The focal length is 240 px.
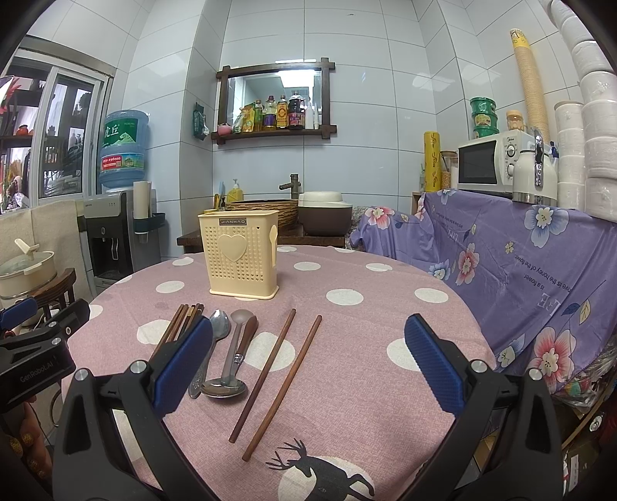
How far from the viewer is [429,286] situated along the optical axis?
1.529 ft

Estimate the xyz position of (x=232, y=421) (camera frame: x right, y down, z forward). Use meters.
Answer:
(-0.069, 0.157, 0.166)

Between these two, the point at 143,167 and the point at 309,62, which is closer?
the point at 143,167

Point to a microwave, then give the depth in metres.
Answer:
[490, 164], 0.726 metres

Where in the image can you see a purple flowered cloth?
[521, 262]

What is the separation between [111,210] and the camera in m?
0.77

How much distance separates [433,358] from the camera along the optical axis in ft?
0.25

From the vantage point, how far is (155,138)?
0.97m

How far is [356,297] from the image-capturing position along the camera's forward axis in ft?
1.41

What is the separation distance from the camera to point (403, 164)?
1.36m

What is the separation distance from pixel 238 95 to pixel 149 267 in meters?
1.29

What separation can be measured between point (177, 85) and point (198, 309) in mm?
1230

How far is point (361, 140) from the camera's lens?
133.8 centimetres

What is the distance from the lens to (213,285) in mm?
440

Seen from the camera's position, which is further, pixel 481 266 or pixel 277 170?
pixel 277 170

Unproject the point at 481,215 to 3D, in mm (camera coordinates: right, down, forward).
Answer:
(639, -125, 697)

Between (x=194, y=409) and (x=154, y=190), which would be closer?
(x=194, y=409)

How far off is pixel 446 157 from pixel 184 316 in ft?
4.64

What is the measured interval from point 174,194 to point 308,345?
1094mm
